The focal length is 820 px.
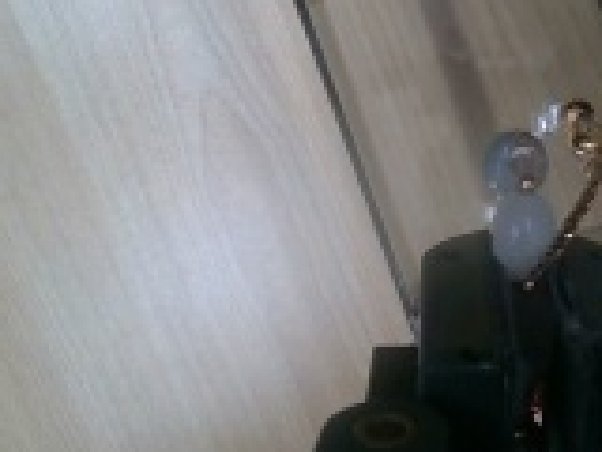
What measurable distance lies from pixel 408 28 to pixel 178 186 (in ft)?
0.29

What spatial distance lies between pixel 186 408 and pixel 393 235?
93 mm

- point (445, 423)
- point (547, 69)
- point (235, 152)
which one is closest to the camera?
point (445, 423)

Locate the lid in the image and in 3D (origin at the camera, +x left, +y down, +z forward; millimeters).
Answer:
(468,58), at (-53, -52, 252)

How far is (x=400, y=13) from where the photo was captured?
253 mm

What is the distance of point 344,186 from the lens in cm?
26.6

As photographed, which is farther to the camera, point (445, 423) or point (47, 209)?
point (47, 209)

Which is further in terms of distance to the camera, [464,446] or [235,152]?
[235,152]

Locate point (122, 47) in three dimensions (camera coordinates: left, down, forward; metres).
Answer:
(0.054, -0.055, 0.270)

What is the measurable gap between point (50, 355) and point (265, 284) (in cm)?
7.7

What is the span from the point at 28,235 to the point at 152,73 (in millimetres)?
68

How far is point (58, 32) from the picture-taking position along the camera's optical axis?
27.2cm

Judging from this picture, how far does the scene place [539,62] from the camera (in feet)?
0.82

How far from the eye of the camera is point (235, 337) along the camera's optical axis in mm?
279

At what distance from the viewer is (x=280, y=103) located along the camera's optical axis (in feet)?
0.87

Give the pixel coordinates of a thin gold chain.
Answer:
[573,216]

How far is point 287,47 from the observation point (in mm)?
262

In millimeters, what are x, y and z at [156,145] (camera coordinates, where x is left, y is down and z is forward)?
(44, -25, 273)

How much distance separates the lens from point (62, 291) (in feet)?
0.94
